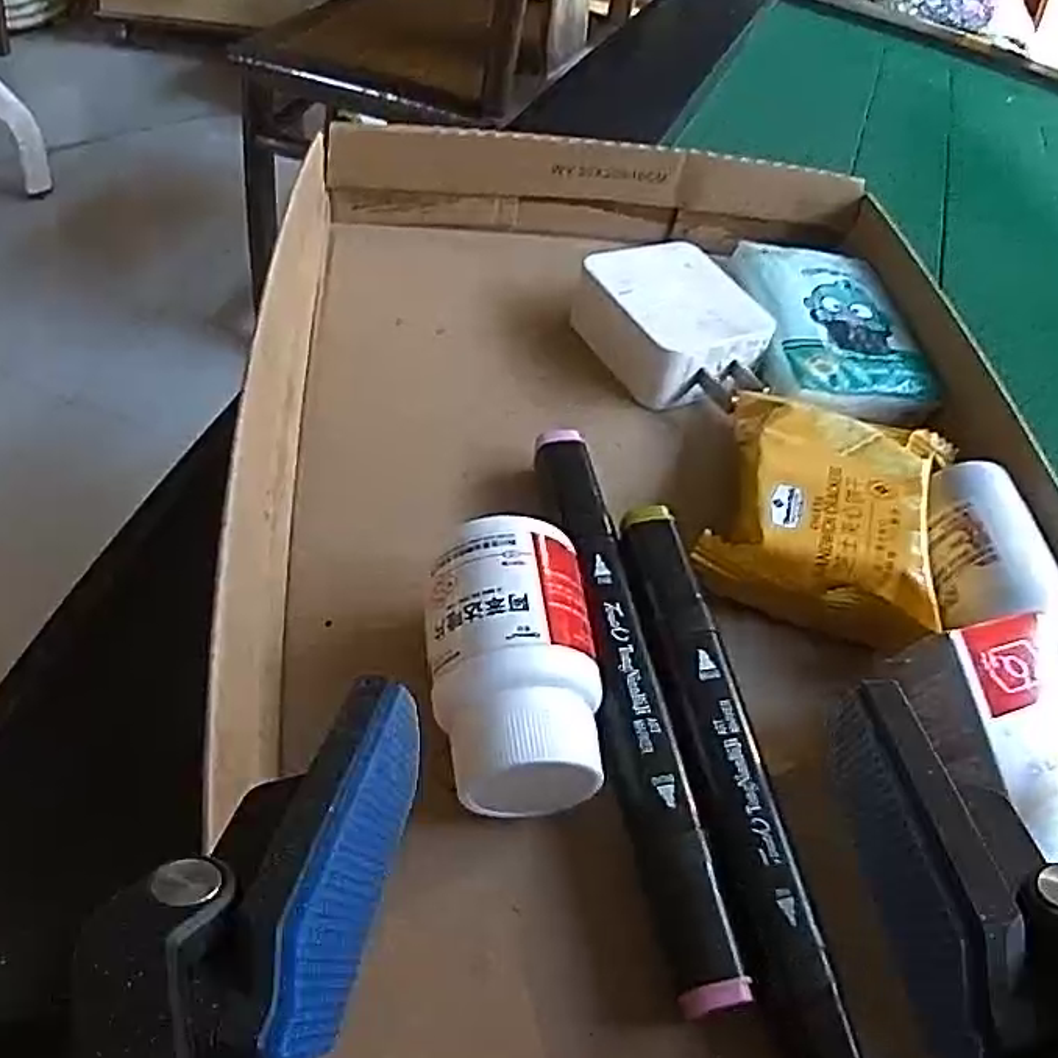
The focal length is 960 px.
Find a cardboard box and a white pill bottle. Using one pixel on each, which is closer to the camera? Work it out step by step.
Cardboard box: pixel (517, 1055), depth ≈ 16.0 cm
White pill bottle: pixel (507, 612), depth ≈ 19.2 cm
Compare the depths: 16.0 < 19.2
Closer: cardboard box
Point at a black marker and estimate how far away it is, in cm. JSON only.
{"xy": [646, 774], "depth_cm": 19.0}
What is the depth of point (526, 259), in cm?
32.4
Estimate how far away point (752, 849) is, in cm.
18.2
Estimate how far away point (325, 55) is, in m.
1.110
